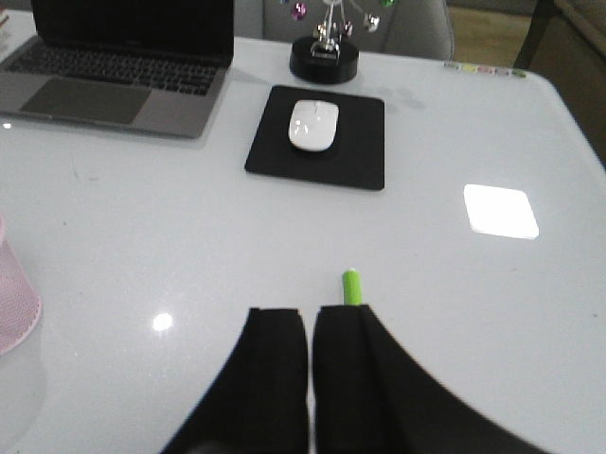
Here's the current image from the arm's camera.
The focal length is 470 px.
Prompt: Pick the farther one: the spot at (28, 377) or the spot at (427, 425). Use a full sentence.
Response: Of the two, the spot at (28, 377) and the spot at (427, 425), the farther is the spot at (28, 377).

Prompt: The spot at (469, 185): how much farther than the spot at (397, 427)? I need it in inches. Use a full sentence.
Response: Taking the spot at (397, 427) as the reference, the spot at (469, 185) is farther away by 19.0 in.

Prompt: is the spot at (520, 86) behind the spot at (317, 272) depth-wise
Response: yes

